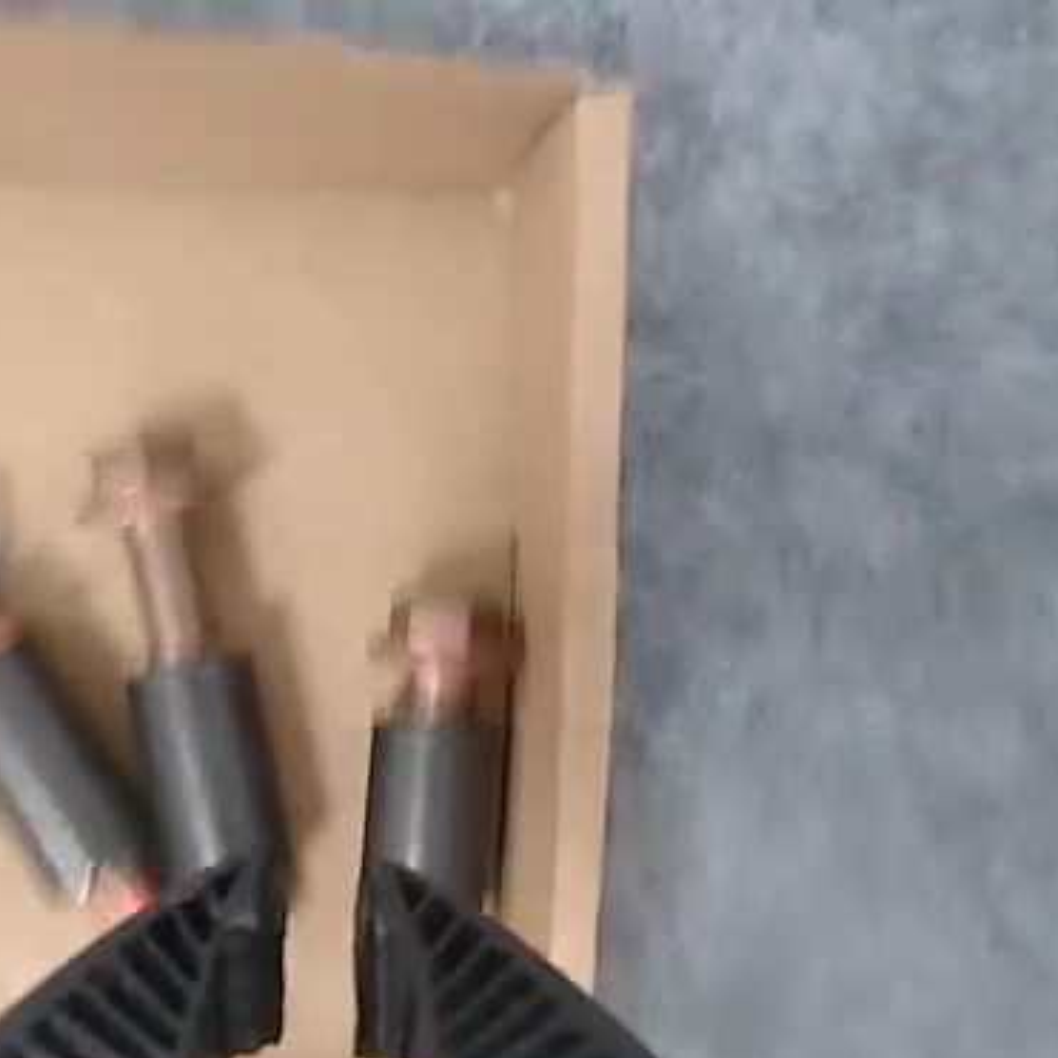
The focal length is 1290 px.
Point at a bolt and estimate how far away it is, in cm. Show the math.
Position in the image: (144, 483)
Endpoints: (137, 438), (157, 662)
Size in the image = sqrt((157 - 137)**2 + (662 - 438)**2) = 225 px
Actual size ~ 3.4 cm
Distance = focal length * actual size / size in the image = 1290 * 3.4 / 225 = 19.5 cm
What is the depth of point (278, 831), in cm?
18.9
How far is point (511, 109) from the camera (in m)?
0.17
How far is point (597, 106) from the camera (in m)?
0.17
